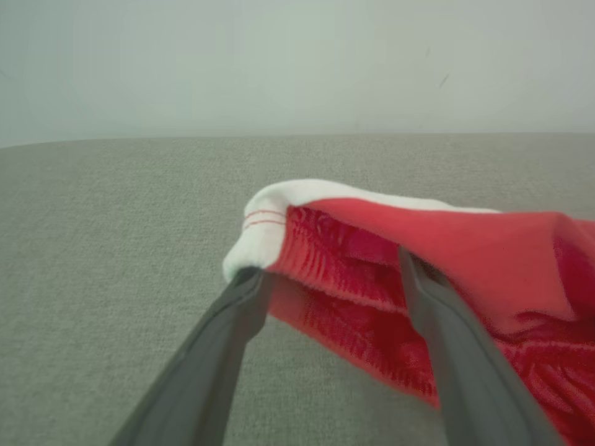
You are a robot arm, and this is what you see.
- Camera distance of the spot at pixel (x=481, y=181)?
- 24.2 centimeters
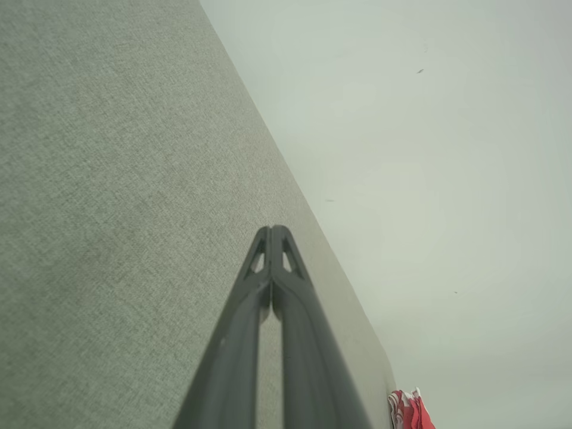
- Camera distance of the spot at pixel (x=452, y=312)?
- 79.0 centimeters
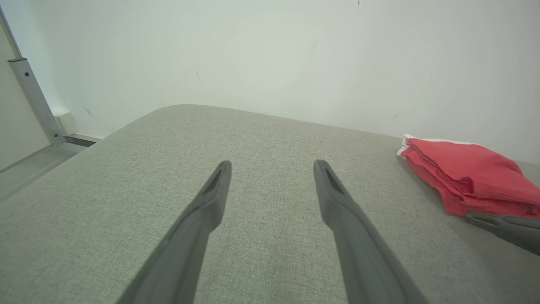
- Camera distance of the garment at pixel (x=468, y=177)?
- 23.7 centimeters
